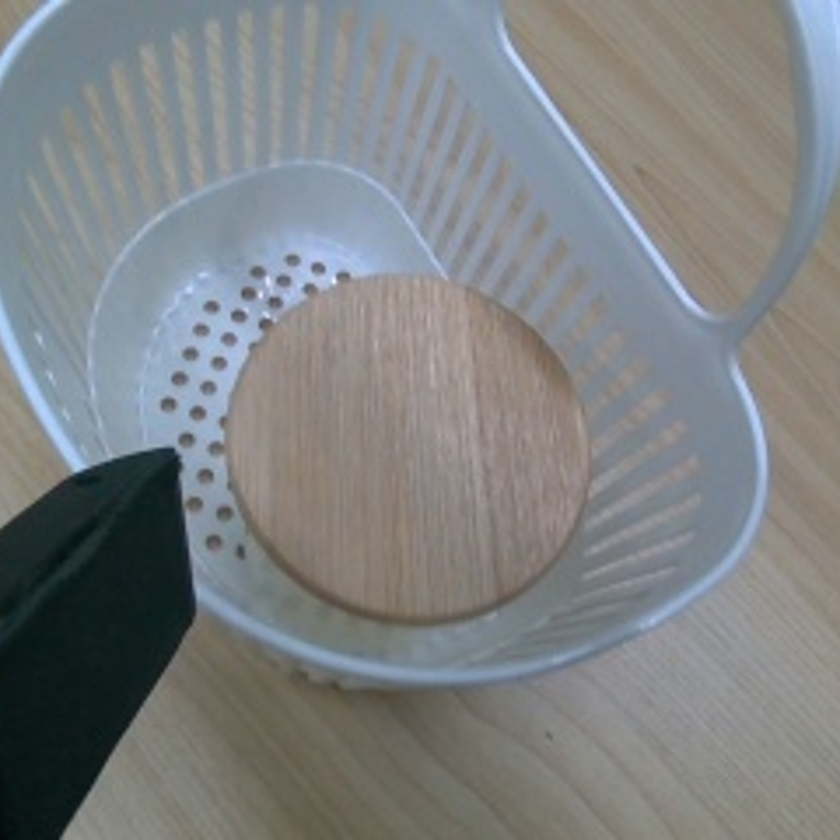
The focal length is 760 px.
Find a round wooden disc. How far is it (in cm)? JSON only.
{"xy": [411, 456], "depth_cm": 13.7}
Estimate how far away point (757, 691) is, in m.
0.233
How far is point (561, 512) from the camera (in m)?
0.140
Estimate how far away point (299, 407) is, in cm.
13.6
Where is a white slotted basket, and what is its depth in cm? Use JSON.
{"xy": [239, 152], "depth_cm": 21.1}
